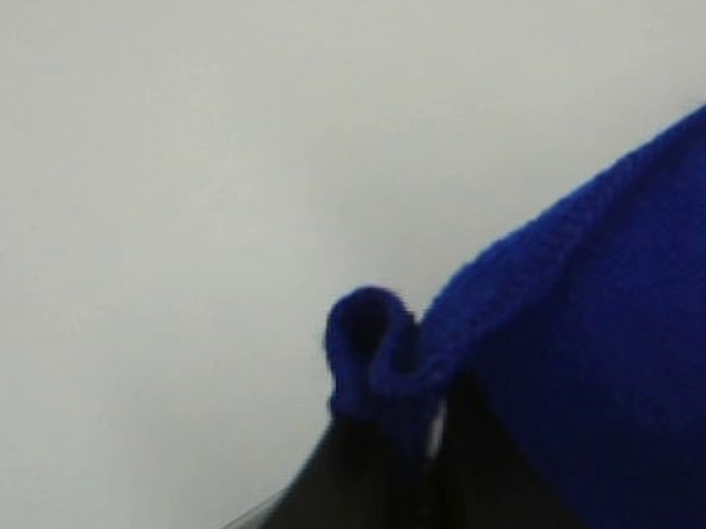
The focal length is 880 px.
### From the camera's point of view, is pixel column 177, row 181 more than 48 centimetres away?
no

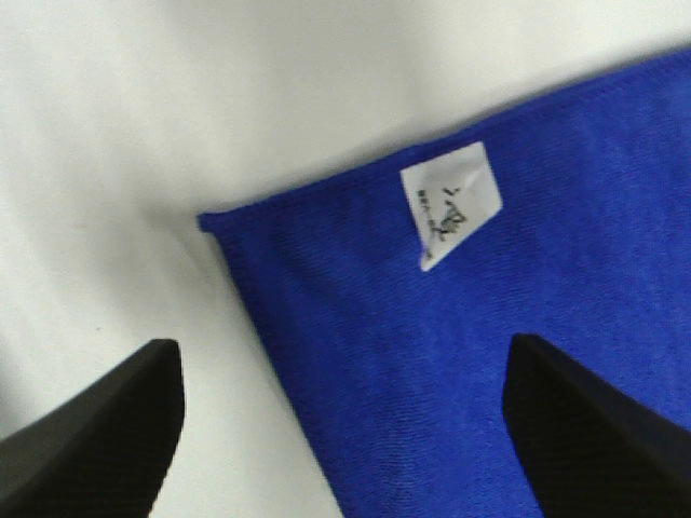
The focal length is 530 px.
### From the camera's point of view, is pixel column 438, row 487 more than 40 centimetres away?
no

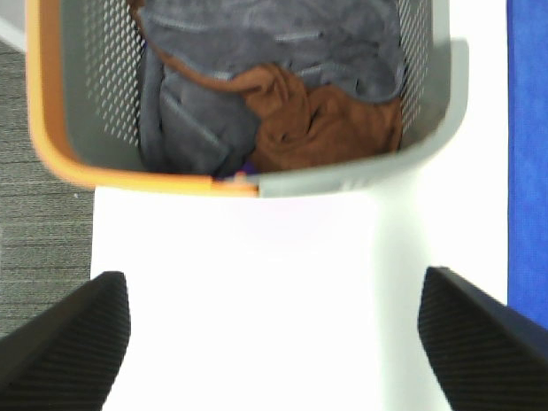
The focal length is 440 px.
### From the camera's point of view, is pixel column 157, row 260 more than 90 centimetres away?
no

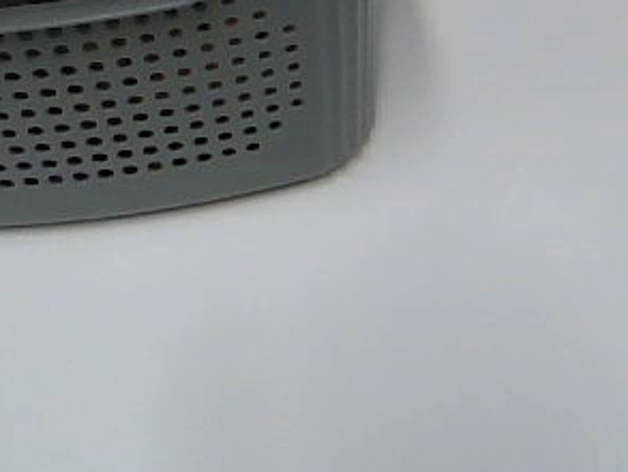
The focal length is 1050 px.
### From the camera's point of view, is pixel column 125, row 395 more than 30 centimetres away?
yes

